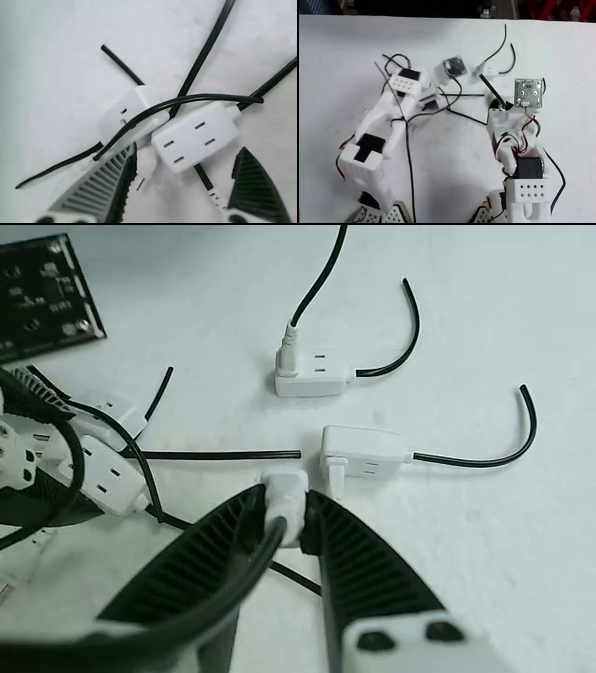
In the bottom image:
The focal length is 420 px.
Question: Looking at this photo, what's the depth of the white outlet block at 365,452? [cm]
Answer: 25.6 cm

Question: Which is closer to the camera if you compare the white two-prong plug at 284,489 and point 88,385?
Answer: The white two-prong plug at 284,489

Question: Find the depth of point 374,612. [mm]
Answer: 86 mm

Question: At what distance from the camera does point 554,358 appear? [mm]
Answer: 319 mm

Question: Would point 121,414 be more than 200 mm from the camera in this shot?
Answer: Yes

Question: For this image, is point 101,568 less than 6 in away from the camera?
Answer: No

